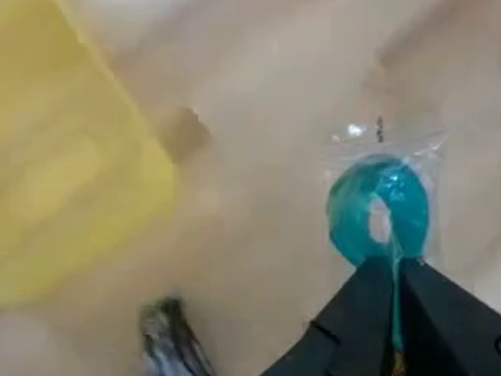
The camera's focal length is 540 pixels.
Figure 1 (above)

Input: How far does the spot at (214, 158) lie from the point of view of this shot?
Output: 0.289 metres
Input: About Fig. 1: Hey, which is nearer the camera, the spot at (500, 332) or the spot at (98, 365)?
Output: the spot at (500, 332)
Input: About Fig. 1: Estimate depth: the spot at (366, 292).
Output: 0.085 metres
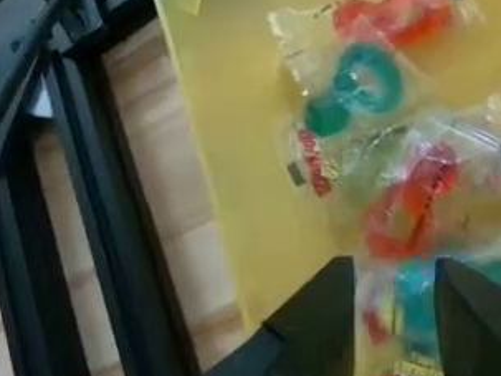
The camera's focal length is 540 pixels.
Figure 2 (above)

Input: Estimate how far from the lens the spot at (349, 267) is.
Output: 0.099 metres
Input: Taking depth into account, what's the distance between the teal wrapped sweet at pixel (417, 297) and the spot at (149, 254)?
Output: 0.115 metres
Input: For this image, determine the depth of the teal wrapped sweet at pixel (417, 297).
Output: 0.164 metres
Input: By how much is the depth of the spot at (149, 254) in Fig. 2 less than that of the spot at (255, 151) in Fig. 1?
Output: 0.054 metres
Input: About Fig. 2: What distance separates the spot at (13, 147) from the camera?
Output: 0.271 metres
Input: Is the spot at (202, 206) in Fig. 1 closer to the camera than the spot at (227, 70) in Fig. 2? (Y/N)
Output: N
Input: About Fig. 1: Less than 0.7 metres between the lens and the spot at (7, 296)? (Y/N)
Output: Y
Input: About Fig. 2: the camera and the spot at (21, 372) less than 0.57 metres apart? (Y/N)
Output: Y
